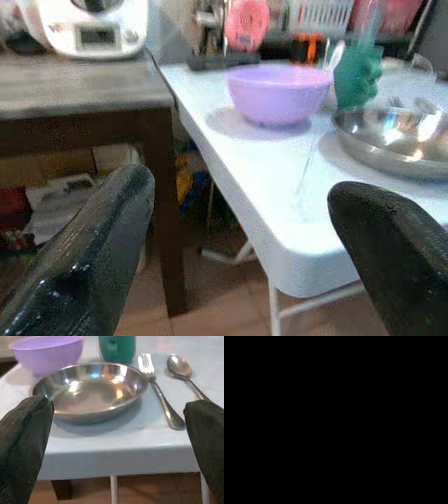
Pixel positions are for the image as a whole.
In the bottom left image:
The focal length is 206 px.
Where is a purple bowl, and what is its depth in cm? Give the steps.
Position in the image: (47, 351)
Opposite edges: (16, 360), (82, 349)
Size in pixels = sqrt((82 - 16)^2 + (360 - 349)^2) = 67 px
True size: about 11.9 cm
Depth = focal length * true size / size in pixels = 206 * 11.9 / 67 = 36.6 cm
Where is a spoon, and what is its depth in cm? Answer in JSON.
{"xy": [180, 372], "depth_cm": 34.2}
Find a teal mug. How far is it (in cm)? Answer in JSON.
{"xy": [117, 337], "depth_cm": 37.0}
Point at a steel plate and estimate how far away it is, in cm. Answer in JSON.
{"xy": [90, 391], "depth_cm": 31.8}
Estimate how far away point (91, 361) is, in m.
0.467
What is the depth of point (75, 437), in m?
0.226
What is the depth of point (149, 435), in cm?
21.9
